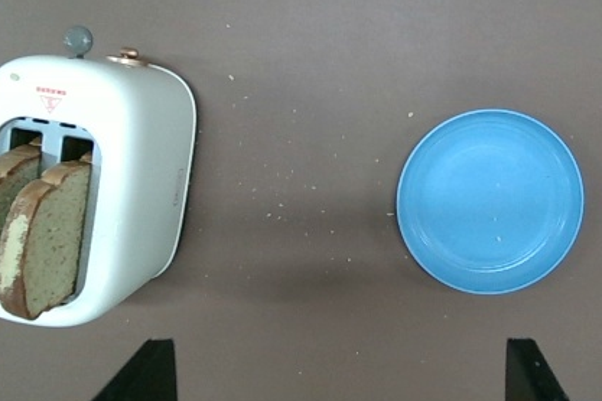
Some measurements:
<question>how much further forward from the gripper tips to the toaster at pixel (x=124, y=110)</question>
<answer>0.287 metres more.</answer>
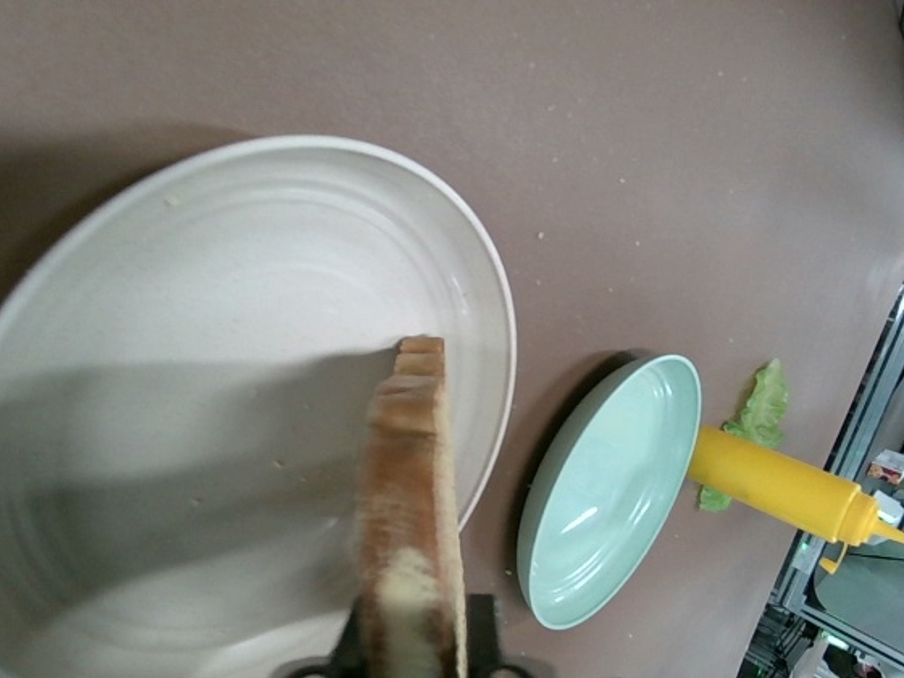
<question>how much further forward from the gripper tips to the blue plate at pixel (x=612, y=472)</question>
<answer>0.290 metres more.</answer>
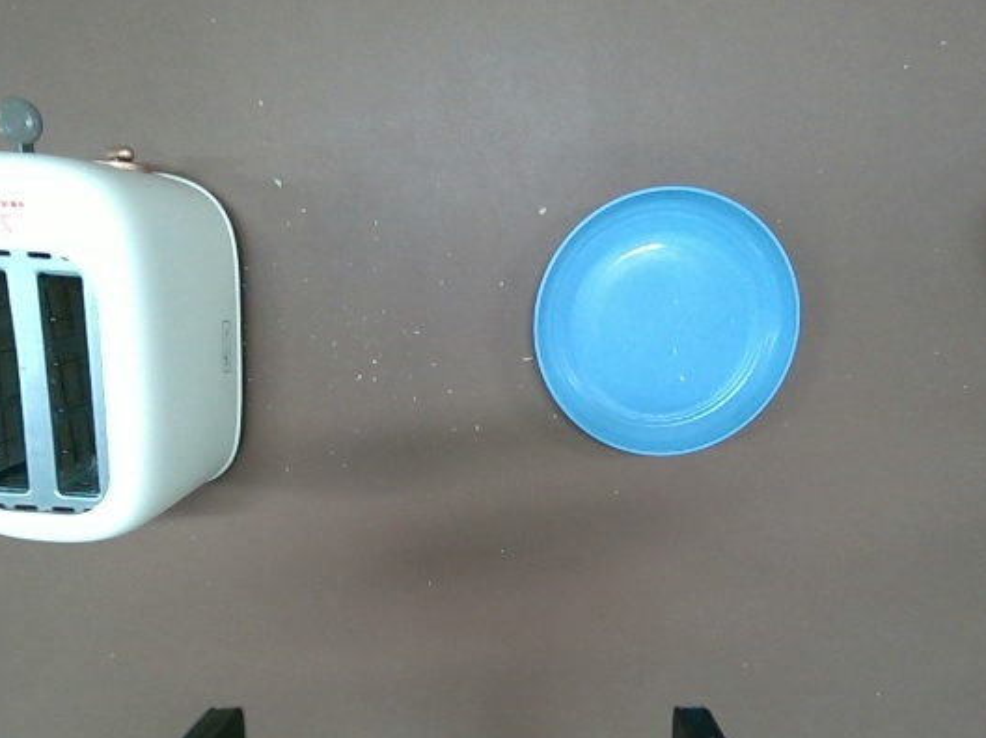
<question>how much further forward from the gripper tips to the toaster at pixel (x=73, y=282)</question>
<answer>0.259 metres more.</answer>
